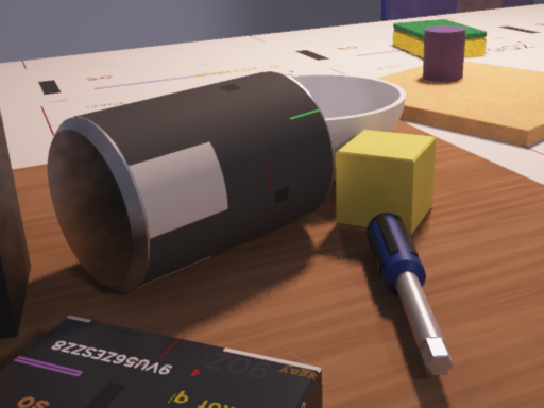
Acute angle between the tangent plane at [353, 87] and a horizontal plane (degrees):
77
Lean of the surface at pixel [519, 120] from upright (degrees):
90
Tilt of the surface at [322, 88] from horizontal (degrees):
74
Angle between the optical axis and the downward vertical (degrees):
67
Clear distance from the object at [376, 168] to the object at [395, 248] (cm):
1.0
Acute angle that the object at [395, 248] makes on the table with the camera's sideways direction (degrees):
89
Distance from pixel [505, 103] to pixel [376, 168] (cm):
21.7
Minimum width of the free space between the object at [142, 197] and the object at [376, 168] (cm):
0.6
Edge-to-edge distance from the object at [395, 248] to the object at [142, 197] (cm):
2.5
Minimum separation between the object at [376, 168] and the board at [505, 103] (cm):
12.0
